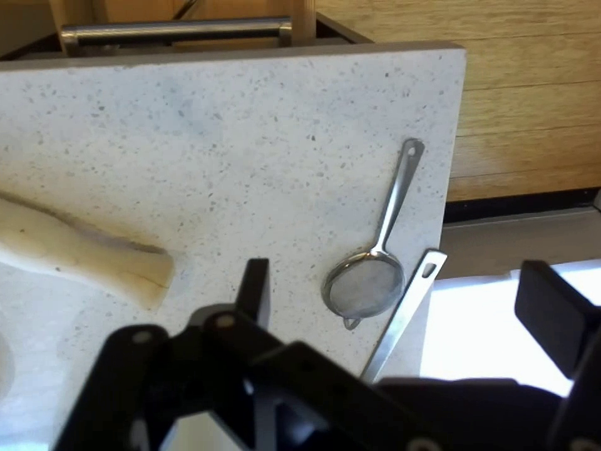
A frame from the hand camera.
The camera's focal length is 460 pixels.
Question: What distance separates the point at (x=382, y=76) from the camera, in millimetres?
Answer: 322

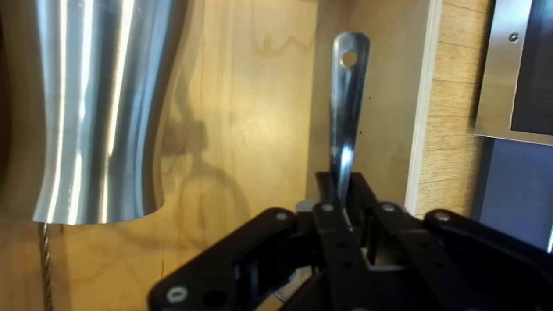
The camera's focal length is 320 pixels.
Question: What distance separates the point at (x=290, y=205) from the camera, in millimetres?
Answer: 300

